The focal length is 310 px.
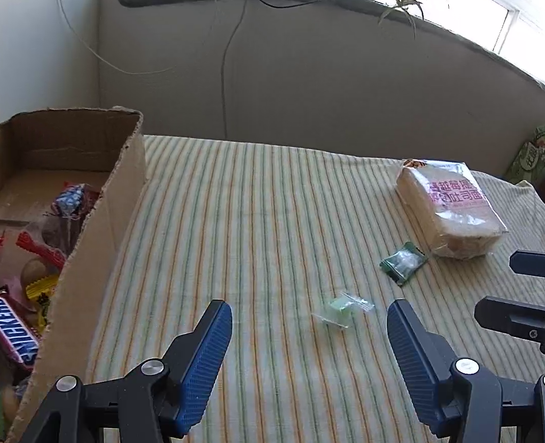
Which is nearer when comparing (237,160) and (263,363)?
(263,363)

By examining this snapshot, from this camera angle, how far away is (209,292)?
199 mm

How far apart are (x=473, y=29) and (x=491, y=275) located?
161.0 cm

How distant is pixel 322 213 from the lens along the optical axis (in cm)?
27.4

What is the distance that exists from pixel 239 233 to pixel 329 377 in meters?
0.125

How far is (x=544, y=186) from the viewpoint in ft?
2.285

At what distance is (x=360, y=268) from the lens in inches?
9.24

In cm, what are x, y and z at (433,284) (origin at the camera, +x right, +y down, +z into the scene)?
(13.2, 5.2, 23.1)

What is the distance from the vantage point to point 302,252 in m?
0.239

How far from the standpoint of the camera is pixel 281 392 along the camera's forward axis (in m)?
0.154

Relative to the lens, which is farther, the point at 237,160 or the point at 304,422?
the point at 237,160

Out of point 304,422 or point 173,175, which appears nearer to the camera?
point 304,422

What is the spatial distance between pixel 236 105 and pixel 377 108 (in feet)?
1.038

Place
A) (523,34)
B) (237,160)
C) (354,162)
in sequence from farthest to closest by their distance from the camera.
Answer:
(523,34) > (354,162) > (237,160)

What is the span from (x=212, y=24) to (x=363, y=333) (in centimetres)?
59.4

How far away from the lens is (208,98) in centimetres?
62.5

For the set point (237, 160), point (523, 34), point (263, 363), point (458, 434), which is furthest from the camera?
point (523, 34)

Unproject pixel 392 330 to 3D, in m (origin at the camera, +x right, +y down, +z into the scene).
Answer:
(0.042, 0.039, 0.101)

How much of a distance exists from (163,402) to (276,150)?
301mm

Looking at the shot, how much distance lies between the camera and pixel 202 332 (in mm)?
92

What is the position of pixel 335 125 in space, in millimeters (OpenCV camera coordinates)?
(141, -221, 684)

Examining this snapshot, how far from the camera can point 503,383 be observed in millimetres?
59

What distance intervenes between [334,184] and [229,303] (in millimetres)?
170
